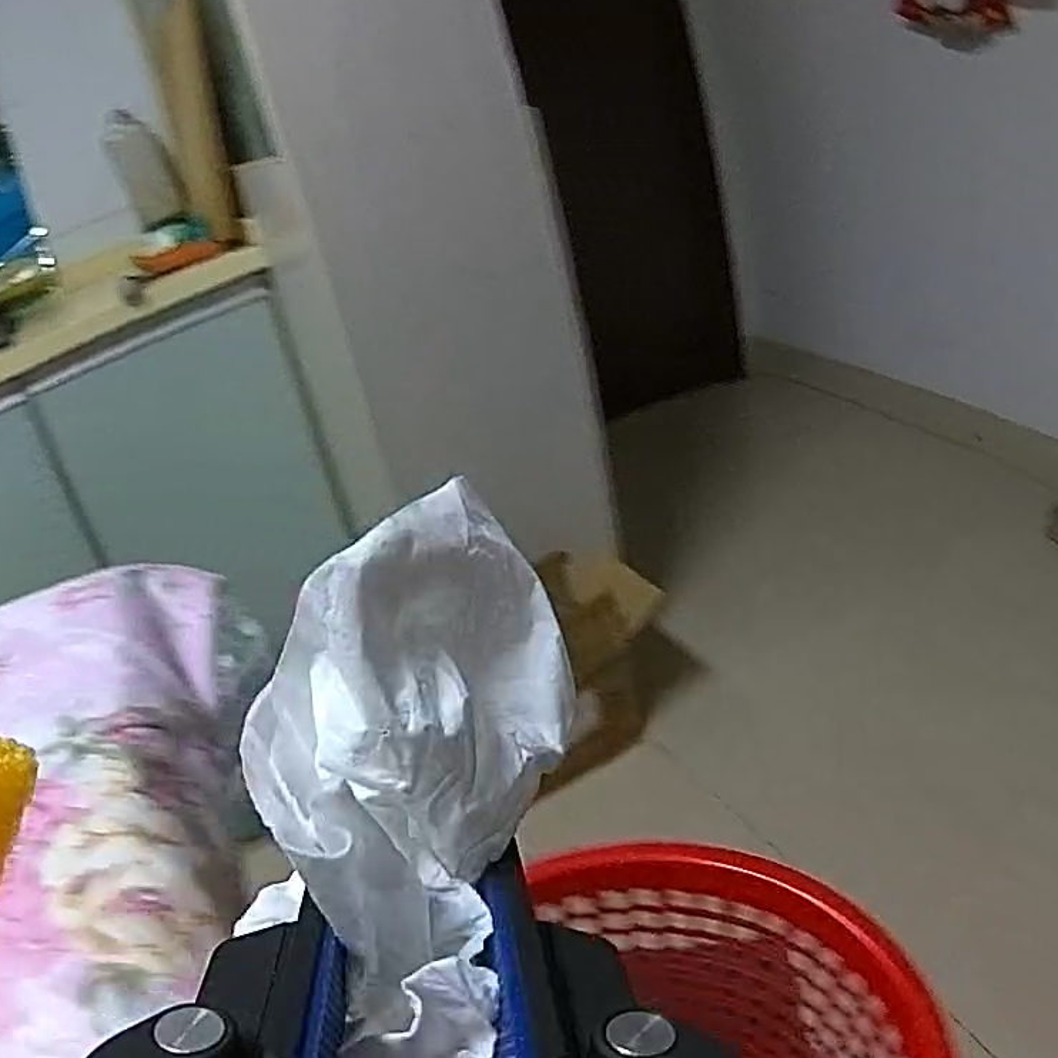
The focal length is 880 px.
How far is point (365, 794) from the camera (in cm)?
10.1
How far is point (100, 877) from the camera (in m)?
0.337
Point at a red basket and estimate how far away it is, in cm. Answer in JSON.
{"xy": [853, 931], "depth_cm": 24.9}
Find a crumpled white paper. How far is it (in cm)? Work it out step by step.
Location: (425, 703)
Edge pixels: (244, 780), (512, 836)
Size in the image = √((512 − 244)² + (836 − 780)²) = 274 px
Real size ≈ 3.4 cm
Depth = focal length × real size / size in the image = 880 × 3.4 / 274 = 10.9 cm
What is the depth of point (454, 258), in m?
0.990
